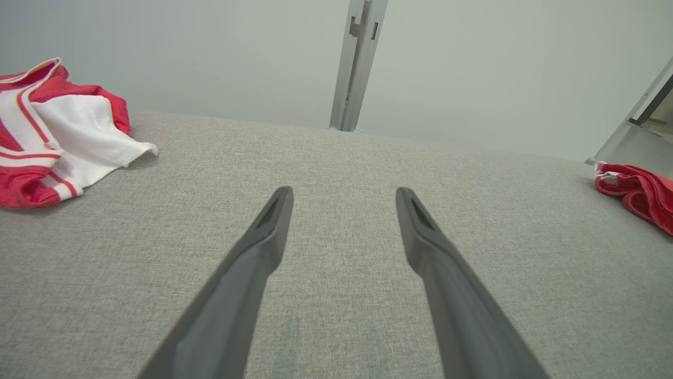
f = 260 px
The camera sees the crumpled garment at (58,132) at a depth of 204 millimeters.
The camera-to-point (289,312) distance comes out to 159 millimeters.
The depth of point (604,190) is 384 millimeters.
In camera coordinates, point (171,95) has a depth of 589 millimeters.
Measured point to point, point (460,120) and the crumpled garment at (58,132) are 819 millimeters apart.
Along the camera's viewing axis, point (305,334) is 152 millimeters out.
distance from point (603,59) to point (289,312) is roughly 1033 millimeters
